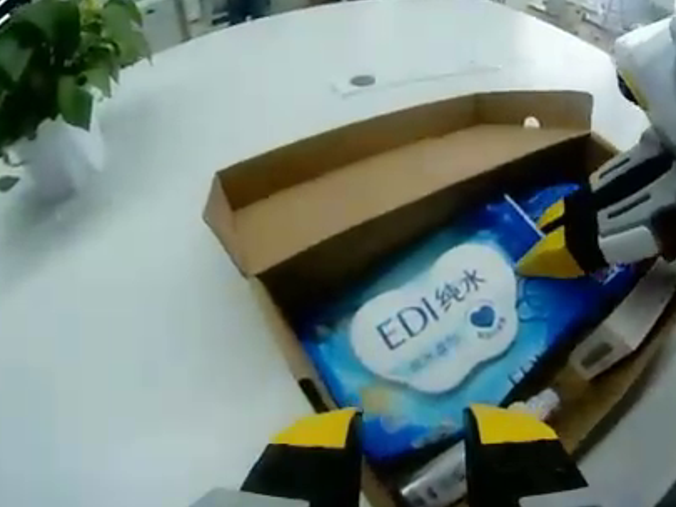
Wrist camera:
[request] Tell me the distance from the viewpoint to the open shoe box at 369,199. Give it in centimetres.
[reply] 22.5 centimetres
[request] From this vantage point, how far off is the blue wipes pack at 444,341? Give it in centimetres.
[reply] 19.1 centimetres
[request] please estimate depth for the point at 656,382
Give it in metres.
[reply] 0.178 metres
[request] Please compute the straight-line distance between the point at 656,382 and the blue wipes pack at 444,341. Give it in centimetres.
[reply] 19.4 centimetres
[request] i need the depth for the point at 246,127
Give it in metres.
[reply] 0.440 metres
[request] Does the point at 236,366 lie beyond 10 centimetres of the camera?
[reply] yes
